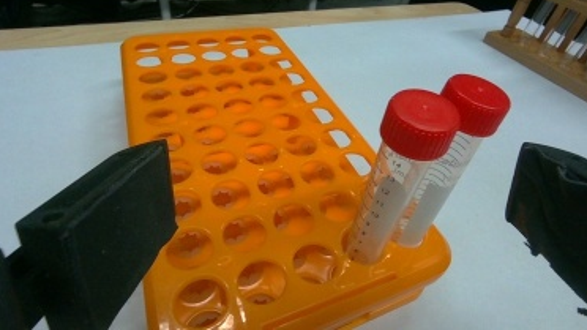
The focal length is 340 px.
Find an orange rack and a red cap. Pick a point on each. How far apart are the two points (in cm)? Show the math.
Orange rack: at (253, 270), depth ≈ 13.6 cm
Red cap: at (420, 120), depth ≈ 9.3 cm
Difference across the image ≈ 7.7 cm
Depth difference = 13.6 − 9.3 = 4.3 cm
Distance = √(difference across the image² + depth difference²) = √(7.7² + 4.3²) = 8.8 cm
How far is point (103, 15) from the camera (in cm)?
149.2
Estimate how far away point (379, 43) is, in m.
0.427
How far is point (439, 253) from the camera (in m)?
0.148
